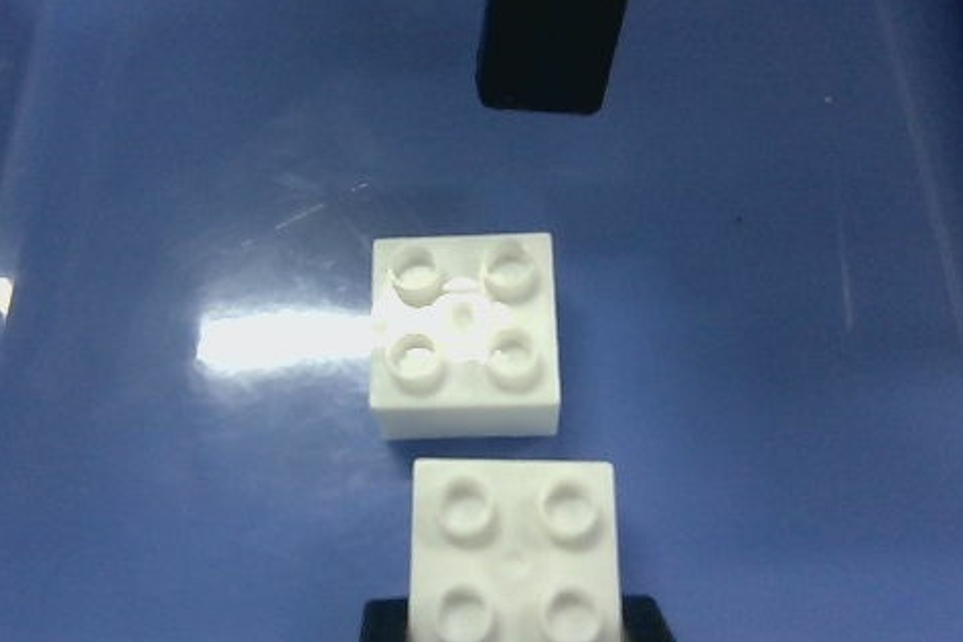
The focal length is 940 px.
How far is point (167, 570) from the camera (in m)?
0.17
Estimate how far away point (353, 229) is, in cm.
19.0
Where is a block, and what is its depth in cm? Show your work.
Location: (513, 582)
Edge pixels: (412, 568), (617, 568)
Span in the image = 617 - 412 = 205 px
Real span: about 3.1 cm
Depth = focal length * real span / span in the image = 940 * 3.1 / 205 = 14.2 cm
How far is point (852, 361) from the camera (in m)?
0.17
